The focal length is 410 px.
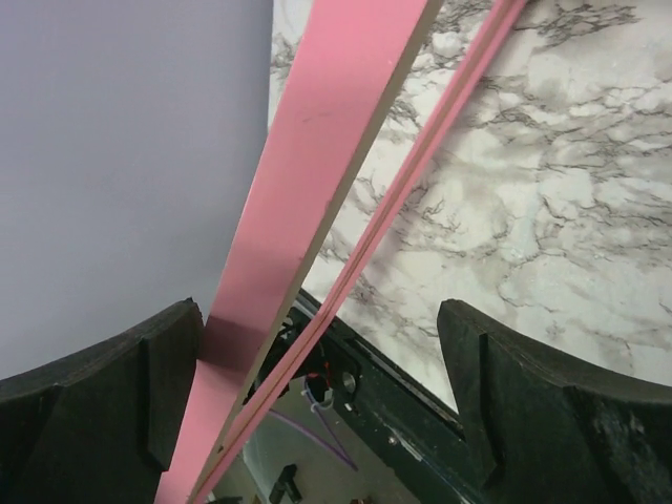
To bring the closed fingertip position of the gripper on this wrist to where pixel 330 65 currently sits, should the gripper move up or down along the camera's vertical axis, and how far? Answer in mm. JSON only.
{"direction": "up", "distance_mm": 66}

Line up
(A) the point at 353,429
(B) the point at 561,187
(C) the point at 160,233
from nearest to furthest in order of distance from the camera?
(B) the point at 561,187
(A) the point at 353,429
(C) the point at 160,233

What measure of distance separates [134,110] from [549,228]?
629 millimetres

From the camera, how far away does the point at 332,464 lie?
68.1 centimetres

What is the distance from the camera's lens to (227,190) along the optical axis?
787 millimetres

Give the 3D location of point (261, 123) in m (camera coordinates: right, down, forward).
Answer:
(-0.145, -0.247, 0.778)

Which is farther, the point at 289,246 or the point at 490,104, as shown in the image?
the point at 490,104

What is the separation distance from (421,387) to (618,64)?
1.228 feet

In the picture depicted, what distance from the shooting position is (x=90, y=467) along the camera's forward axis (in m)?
0.079

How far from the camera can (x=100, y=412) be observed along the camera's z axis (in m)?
0.082

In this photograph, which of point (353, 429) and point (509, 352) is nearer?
point (509, 352)

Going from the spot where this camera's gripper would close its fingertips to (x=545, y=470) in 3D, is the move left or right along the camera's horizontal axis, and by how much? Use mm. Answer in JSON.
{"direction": "right", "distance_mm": 44}

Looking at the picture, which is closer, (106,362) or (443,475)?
(106,362)

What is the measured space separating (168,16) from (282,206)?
0.680m

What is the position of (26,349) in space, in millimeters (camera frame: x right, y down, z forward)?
(-529, 161, 690)

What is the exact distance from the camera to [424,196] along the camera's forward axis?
1.468 ft

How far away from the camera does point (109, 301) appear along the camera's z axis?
740mm

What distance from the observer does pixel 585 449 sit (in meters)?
0.063

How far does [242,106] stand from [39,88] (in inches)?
11.91

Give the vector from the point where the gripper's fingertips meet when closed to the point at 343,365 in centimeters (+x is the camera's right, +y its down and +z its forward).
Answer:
(1.4, 14.5, 45.8)

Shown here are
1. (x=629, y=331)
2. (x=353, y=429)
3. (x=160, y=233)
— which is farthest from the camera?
(x=160, y=233)

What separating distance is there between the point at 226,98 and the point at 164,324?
696mm

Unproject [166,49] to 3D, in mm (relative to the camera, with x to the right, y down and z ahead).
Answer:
(-275, -326, 651)

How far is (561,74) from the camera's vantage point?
31.7 centimetres

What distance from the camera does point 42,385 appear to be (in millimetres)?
74

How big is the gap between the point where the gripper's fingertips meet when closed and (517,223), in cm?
27.3

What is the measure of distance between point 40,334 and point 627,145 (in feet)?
2.781
